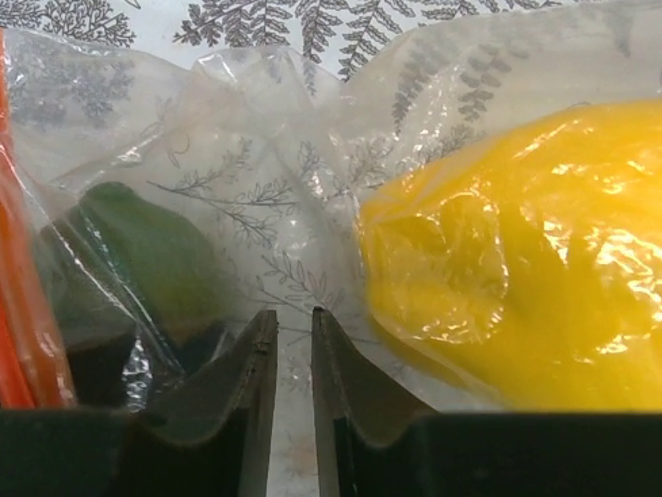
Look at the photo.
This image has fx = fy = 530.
The depth of the surface at (433, 49) is 165 mm.
The range from the camera to the surface at (465, 369) is 120 mm.
Measured from the camera, the closer of the surface at (95, 348) and the surface at (302, 46) is the surface at (95, 348).
